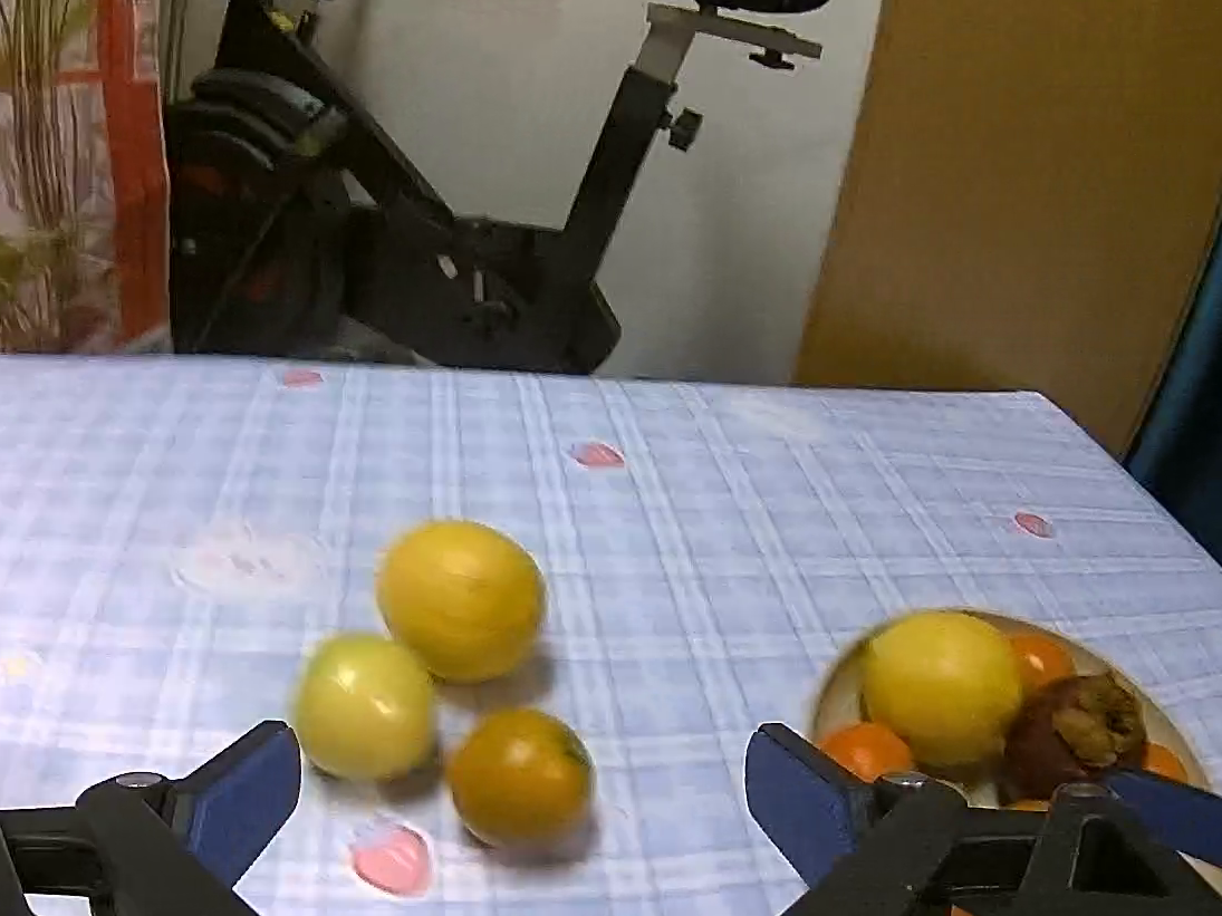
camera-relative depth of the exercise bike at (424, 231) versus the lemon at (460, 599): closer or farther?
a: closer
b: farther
b
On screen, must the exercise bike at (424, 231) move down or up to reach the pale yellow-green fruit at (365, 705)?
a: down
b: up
a
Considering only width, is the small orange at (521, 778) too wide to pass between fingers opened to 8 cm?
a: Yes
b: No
b
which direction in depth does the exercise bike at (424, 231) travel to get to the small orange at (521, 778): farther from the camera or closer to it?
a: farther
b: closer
b
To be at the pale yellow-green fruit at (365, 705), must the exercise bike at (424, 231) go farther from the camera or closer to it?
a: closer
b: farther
a
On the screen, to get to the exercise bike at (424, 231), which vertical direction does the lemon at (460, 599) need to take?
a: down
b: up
b
